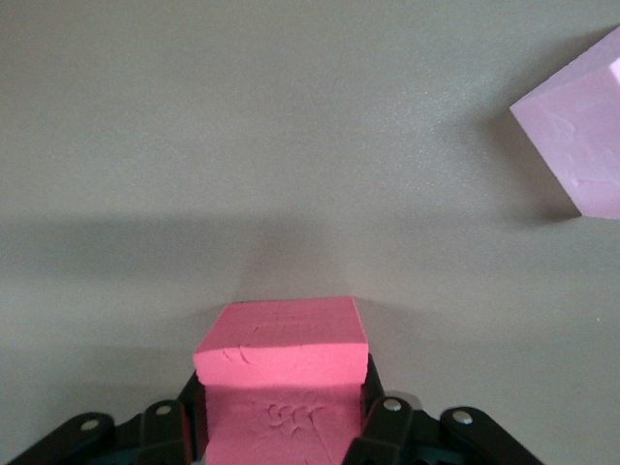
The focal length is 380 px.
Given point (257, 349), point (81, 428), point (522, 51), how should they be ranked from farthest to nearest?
point (522, 51) → point (257, 349) → point (81, 428)

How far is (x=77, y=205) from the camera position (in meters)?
0.18

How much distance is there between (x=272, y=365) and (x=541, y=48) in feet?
0.57

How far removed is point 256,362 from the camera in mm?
126

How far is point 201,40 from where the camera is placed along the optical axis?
0.17 m

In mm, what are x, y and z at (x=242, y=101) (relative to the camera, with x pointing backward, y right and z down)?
(-171, -32, -61)

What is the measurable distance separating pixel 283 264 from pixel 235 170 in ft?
0.17

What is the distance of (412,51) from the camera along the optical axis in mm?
167

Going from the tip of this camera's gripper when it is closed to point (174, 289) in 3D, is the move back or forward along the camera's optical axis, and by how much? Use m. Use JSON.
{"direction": "forward", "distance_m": 0.022}

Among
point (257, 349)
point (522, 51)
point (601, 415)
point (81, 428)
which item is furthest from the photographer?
point (601, 415)

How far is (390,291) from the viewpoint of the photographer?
7.17 inches

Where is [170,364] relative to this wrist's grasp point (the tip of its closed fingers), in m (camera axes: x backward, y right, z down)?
(-0.028, -0.062, 0.007)

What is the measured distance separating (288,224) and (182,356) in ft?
0.29

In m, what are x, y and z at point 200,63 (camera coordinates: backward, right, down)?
(-0.170, -0.051, -0.078)

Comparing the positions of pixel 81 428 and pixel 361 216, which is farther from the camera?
pixel 361 216

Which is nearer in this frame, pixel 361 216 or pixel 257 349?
pixel 257 349

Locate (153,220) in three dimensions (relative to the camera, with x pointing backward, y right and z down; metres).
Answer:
(-0.182, -0.077, -0.007)

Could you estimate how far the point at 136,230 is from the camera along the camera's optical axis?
7.20 inches

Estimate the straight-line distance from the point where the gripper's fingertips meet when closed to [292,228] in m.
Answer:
0.07

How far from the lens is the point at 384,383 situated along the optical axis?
0.19 m

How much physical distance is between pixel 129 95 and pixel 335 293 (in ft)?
0.44

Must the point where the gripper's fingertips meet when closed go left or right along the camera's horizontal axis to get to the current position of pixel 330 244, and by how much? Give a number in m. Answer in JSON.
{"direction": "right", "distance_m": 0.020}

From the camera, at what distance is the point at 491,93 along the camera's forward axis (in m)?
0.17

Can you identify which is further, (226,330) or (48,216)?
(48,216)

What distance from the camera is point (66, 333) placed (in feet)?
0.63

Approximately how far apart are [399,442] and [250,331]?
0.222ft

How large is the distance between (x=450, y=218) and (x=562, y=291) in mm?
65
